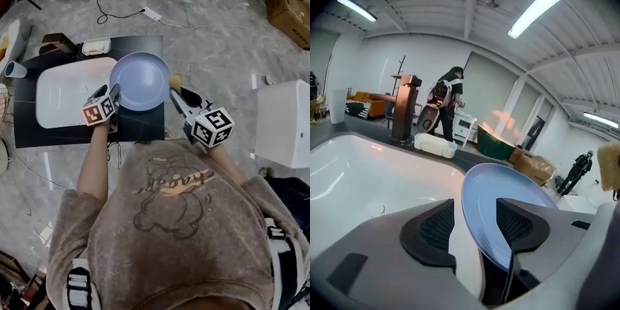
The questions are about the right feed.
- pixel (478, 96) camera depth: 2.31 m
- distance pixel (556, 121) to pixel (490, 102): 2.84 m
- pixel (514, 100) camera depth: 2.31 m
- farther from viewpoint pixel (418, 140) vs pixel (490, 102): pixel (490, 102)
- measured depth of pixel (551, 191): 2.05 m
- pixel (479, 130) distance from viewpoint: 2.23 m
- pixel (556, 121) depth from viewpoint: 2.47 m
